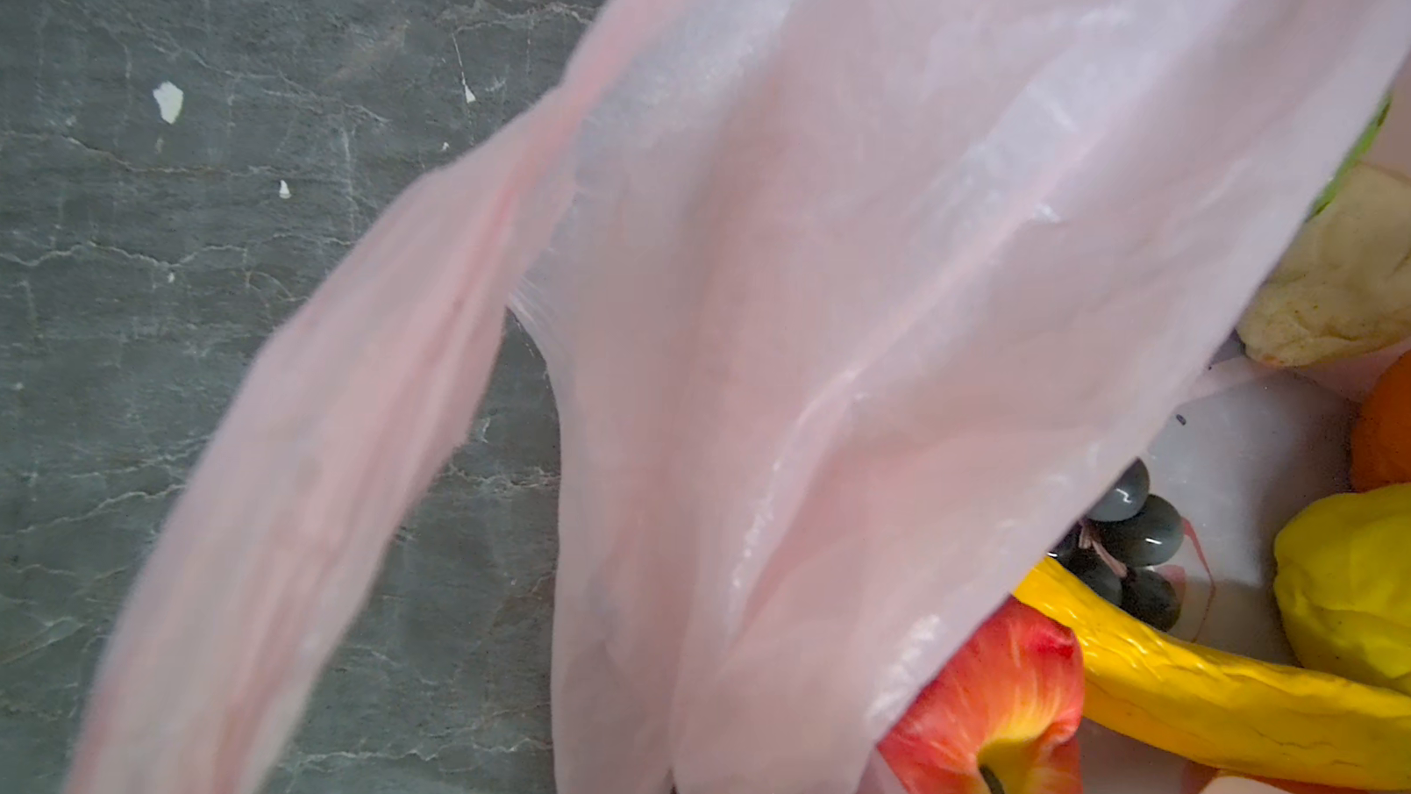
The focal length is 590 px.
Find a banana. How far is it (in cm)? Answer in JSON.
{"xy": [1247, 716], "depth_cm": 14.3}
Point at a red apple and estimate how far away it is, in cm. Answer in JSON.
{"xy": [984, 760], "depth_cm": 10.3}
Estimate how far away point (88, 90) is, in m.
0.145
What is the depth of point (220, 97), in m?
0.151
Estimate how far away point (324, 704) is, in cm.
13.3
